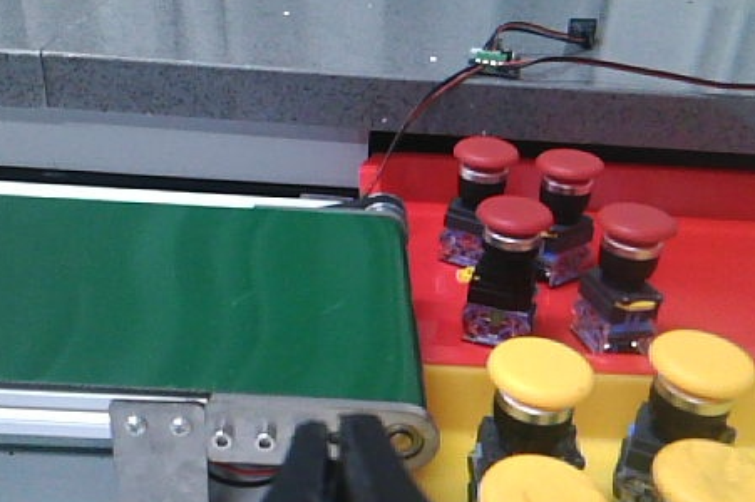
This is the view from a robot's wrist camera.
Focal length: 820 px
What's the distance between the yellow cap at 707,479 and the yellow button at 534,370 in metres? 0.065 meters or so.
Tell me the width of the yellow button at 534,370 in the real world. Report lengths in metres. I'd estimate 0.037 meters.
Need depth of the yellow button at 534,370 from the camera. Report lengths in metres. Approximately 0.295 meters.
